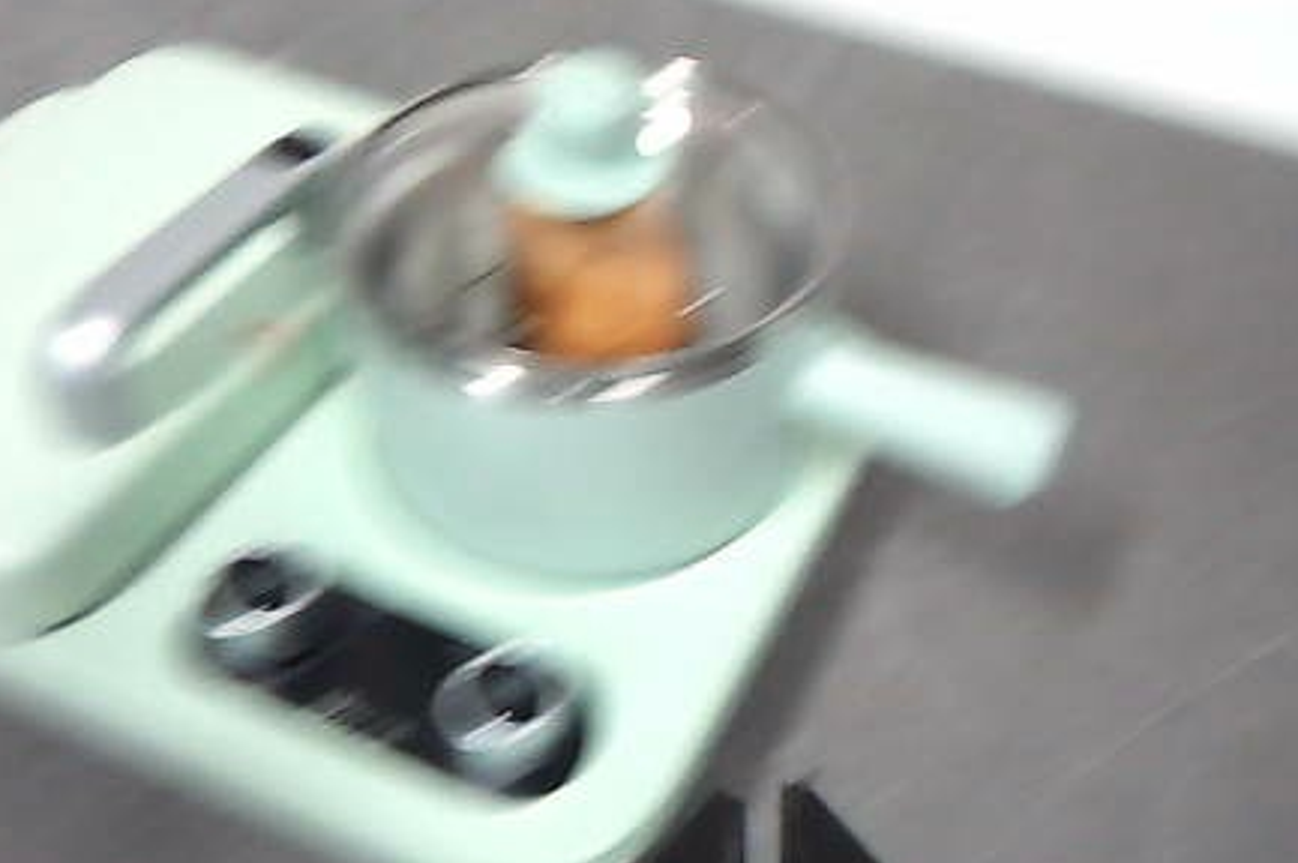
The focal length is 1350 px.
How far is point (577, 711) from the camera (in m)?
0.40
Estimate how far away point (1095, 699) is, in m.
0.49
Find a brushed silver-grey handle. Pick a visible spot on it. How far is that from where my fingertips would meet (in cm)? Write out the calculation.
Where the fingertips would meet: pixel (766, 835), depth ≈ 12.3 cm
Brushed silver-grey handle: pixel (82, 352), depth ≈ 39.7 cm
Forward = object depth - fingertip depth = 39.7 - 12.3 = 27.4 cm
Right of the fingertips ≈ -19.8 cm
Down from the fingertips ≈ -7.6 cm
Straight-line distance = sqrt(forward^2 + right^2 + down^2) = sqrt(27.4^2 + (-19.8)^2 + (-7.6)^2) = 34.6 cm
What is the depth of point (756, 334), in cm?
38.8
